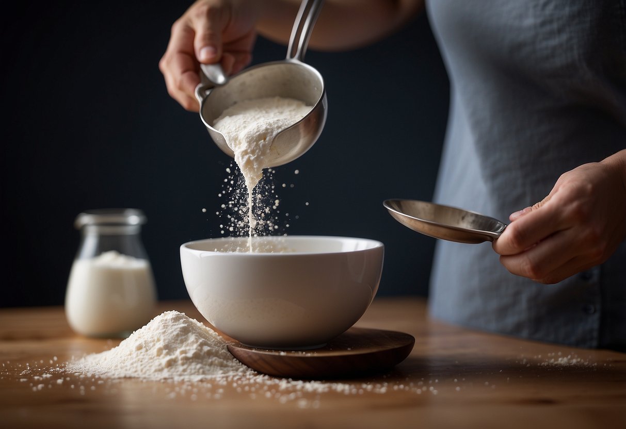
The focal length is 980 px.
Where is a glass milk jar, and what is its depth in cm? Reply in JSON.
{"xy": [110, 275], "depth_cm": 90.8}
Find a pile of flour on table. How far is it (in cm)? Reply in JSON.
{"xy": [166, 353], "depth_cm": 69.2}
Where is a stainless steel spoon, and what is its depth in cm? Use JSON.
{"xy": [445, 220], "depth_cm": 76.1}
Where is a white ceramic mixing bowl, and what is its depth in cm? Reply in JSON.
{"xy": [284, 286], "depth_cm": 68.5}
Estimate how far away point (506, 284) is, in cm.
89.5
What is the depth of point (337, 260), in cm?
69.3
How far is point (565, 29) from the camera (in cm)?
78.9
